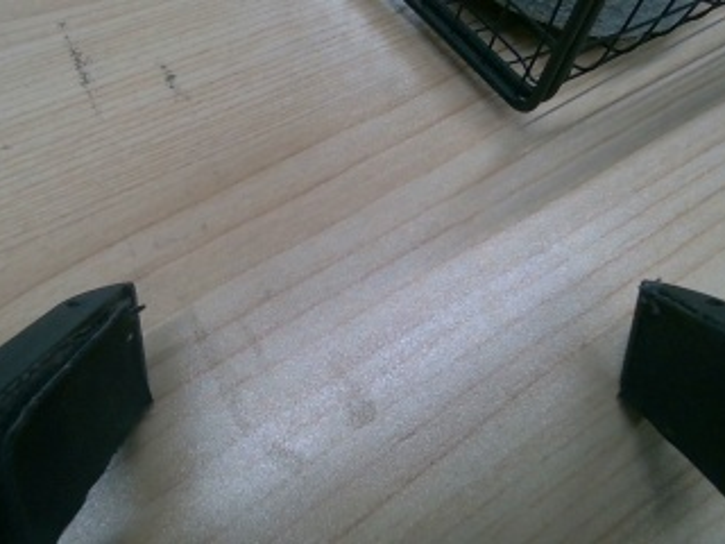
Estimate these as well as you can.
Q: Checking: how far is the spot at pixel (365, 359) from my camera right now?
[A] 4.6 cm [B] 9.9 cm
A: [B]
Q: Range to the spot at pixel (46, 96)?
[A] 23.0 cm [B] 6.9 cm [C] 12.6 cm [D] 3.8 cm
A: [C]
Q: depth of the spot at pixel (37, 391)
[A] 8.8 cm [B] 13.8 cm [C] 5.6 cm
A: [C]
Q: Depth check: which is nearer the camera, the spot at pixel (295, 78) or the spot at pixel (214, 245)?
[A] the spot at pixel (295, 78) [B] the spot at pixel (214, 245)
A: [B]
